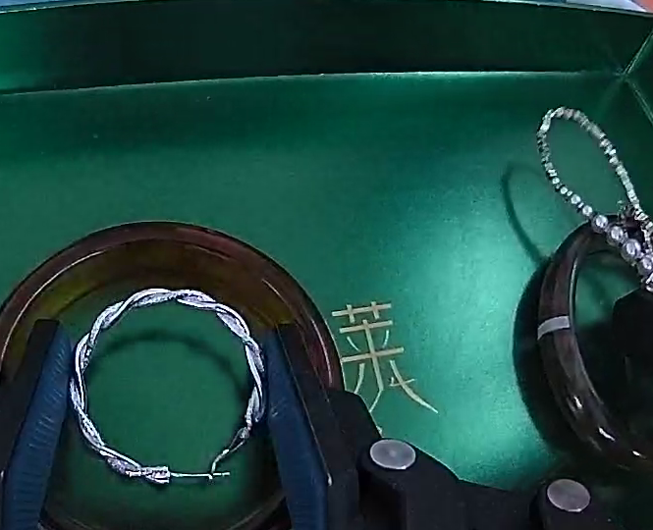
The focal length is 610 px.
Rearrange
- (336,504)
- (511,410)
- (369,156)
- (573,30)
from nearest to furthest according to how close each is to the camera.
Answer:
(336,504) → (511,410) → (369,156) → (573,30)

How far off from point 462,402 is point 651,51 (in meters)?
0.159

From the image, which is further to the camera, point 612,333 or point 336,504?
point 612,333

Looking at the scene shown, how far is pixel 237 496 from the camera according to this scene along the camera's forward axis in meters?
0.117

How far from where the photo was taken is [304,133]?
0.165 meters

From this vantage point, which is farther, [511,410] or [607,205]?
[607,205]

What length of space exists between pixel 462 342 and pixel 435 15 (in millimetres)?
92

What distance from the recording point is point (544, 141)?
0.605ft

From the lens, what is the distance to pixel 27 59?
0.138 m

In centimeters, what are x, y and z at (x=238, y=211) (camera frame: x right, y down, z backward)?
(-2.2, -1.3, -14.9)

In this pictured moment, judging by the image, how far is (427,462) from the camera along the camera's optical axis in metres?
0.086

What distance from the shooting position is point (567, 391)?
0.141m

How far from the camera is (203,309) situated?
0.131 m

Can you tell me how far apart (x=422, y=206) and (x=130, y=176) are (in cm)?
7.8

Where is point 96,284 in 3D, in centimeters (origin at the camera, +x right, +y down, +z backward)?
(-4.9, 0.5, -12.4)

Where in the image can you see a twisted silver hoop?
[168,381]

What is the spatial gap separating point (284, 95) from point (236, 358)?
7.9 centimetres

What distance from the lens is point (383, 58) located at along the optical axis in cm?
17.6
